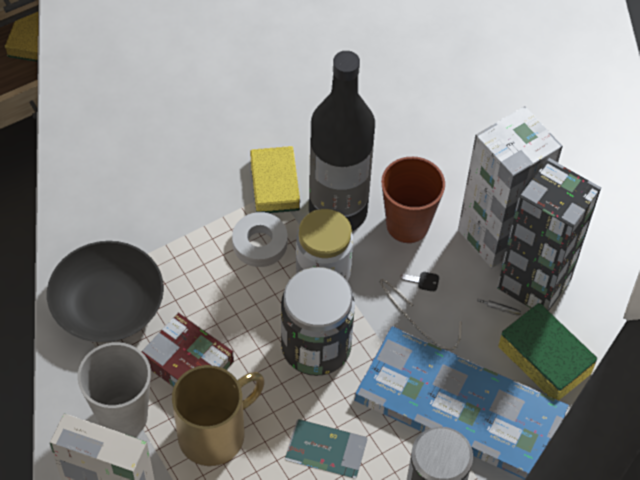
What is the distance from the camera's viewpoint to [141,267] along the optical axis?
182.3cm

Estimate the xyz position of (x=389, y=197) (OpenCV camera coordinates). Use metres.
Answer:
(0.084, -0.051, 1.789)

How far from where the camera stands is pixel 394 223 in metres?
1.832

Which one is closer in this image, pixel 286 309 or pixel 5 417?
pixel 286 309

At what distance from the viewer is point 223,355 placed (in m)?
1.746

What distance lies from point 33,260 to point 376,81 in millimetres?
820

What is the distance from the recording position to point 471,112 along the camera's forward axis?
1.978 m

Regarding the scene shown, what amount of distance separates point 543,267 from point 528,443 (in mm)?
205

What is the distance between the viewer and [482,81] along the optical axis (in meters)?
2.006

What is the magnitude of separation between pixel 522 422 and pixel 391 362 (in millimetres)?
168

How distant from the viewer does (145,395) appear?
64.78 inches

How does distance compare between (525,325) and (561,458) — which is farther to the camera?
(525,325)

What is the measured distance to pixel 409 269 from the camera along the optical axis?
6.064ft

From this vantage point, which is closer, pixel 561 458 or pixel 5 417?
pixel 561 458

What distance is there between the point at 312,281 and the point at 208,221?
23.9 cm

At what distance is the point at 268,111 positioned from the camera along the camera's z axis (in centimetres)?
197.2

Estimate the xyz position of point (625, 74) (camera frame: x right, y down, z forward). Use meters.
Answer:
(0.415, -0.225, 2.017)
